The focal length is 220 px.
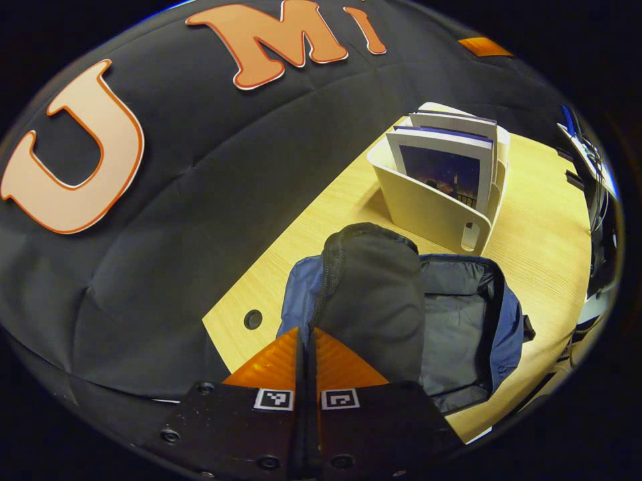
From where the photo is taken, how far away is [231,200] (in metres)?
0.411

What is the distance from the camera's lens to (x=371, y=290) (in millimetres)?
174

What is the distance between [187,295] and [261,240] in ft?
0.849

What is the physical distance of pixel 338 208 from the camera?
57.9cm

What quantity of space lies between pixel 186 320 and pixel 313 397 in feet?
1.880

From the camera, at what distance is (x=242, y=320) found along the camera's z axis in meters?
0.491

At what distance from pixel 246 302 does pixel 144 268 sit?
0.282 meters

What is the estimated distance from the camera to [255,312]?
0.490 metres

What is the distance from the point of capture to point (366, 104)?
532mm

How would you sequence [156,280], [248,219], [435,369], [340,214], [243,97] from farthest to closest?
[340,214]
[248,219]
[156,280]
[243,97]
[435,369]

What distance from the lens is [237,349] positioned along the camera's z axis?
17.59 inches

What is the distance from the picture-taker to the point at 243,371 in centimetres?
7.9

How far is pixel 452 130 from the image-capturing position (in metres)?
0.265

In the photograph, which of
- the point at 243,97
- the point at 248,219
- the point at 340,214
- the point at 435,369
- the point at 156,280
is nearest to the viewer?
the point at 435,369

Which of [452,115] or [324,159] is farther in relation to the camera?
[324,159]

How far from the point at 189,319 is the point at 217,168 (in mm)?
464

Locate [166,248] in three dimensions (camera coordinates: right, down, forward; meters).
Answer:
(-0.306, 0.016, 0.344)

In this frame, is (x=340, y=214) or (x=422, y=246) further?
(x=340, y=214)

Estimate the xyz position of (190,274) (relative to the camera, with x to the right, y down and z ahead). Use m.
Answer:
(-0.301, 0.089, 0.423)

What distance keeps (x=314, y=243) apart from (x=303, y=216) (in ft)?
0.371

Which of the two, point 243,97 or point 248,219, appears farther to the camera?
point 248,219

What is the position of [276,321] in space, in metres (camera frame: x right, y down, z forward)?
(-0.100, 0.215, 0.456)

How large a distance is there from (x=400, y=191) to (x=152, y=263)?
50.1cm
